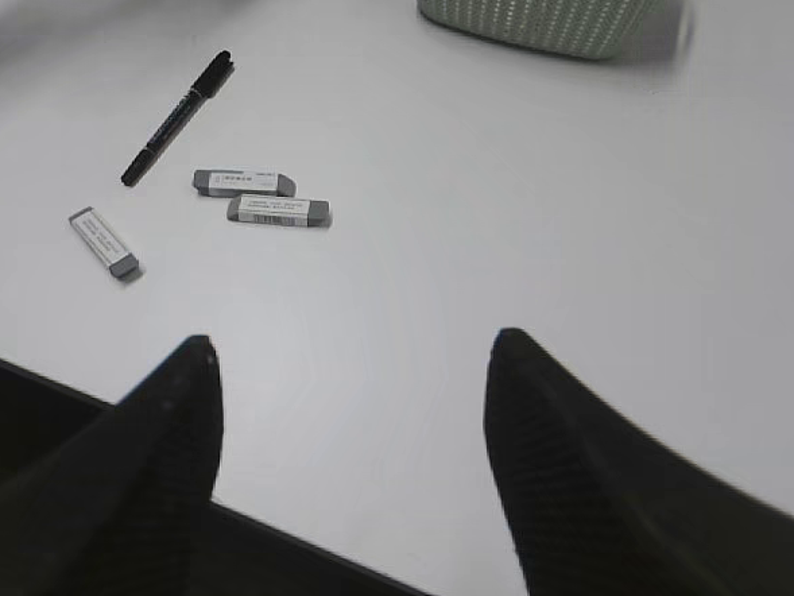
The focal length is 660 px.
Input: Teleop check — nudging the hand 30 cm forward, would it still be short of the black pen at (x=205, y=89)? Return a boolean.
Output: True
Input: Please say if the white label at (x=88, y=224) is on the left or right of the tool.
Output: Left.
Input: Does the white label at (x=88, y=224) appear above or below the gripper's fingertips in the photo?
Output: Above.
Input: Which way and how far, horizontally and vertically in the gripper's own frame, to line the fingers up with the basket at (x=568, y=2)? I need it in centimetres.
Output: 15.5 cm right / 3.7 cm up.
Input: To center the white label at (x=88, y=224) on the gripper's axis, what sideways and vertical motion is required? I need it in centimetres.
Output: 15.8 cm left / 8.0 cm down.
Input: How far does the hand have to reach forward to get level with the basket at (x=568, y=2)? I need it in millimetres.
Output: 395 mm.
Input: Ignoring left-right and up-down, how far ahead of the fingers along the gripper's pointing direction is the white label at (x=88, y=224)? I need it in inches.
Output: 10.8 in.
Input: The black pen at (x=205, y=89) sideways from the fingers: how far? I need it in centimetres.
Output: 10.2 cm left.
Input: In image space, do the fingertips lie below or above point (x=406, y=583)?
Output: Above.
